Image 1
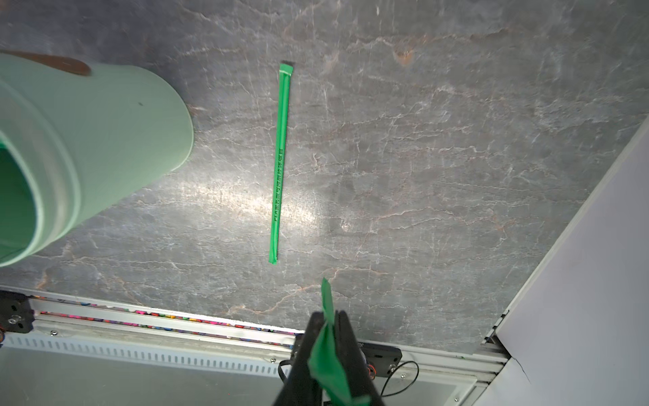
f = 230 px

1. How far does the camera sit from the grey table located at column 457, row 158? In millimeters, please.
281 mm
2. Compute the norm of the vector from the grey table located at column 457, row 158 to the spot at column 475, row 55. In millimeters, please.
104 mm
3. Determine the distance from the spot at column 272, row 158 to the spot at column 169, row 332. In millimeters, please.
338 mm
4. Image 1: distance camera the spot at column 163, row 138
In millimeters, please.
212 mm
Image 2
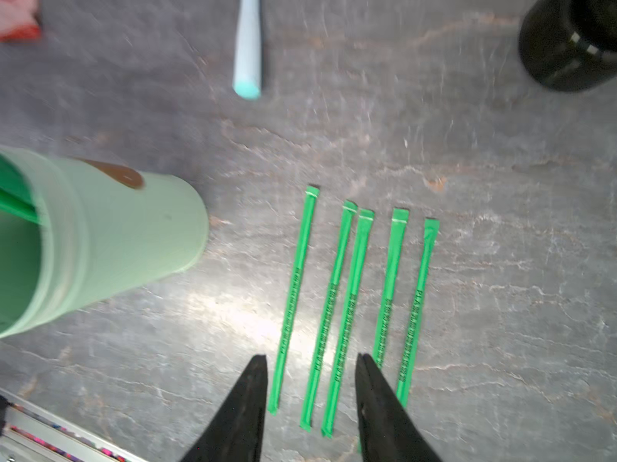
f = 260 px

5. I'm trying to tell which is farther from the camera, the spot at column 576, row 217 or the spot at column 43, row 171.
the spot at column 576, row 217
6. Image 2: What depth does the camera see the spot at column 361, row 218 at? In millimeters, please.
265 mm
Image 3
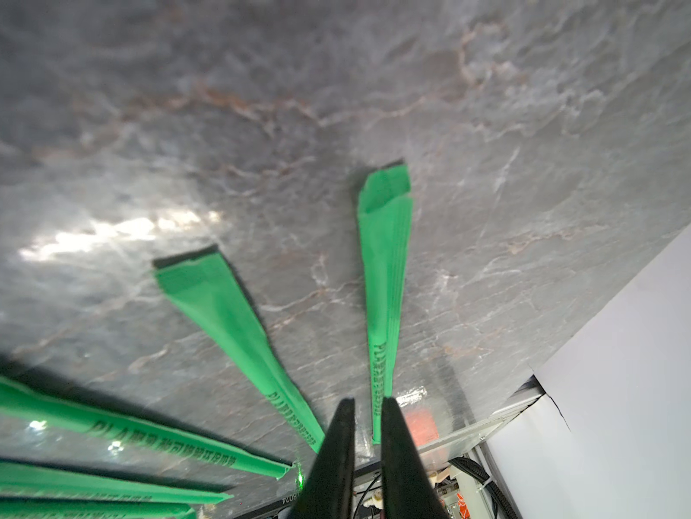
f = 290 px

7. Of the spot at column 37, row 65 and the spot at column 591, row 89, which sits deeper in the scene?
the spot at column 591, row 89
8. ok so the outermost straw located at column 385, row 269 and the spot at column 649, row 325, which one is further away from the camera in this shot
the spot at column 649, row 325
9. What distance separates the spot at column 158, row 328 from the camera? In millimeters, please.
80 mm
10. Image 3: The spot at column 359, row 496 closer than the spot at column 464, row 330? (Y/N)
N
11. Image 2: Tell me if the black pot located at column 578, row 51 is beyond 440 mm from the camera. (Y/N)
N
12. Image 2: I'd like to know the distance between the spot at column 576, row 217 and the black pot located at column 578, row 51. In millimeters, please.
131 mm
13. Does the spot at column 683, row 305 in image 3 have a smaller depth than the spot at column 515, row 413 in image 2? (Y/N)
Y
